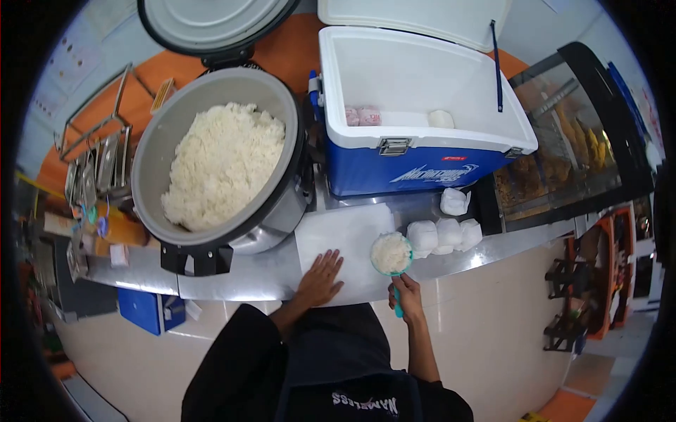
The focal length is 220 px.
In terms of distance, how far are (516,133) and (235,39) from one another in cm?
68.1

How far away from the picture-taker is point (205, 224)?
13.41 inches

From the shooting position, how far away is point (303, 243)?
59.0 cm

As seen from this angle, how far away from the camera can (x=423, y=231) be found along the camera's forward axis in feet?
1.809

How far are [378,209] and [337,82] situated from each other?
1.292 ft

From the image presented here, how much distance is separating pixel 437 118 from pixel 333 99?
0.494 metres

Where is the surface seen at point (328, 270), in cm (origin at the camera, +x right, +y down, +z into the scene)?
(-3.7, 15.6, 57.4)

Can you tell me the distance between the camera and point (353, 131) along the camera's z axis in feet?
0.969

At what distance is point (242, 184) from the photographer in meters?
0.394

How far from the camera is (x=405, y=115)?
66.4cm

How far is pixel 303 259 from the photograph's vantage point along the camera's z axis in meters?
0.589

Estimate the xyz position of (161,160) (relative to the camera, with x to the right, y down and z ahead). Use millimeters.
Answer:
(-411, -120, 352)

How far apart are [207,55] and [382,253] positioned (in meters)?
0.593

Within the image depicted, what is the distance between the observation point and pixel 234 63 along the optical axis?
1.094ft

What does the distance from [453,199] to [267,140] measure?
55.7 cm

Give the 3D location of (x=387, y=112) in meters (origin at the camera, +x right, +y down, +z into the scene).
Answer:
(0.152, -0.340, 0.662)

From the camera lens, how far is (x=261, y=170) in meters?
0.408

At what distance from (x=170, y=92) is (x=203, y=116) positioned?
0.943 ft
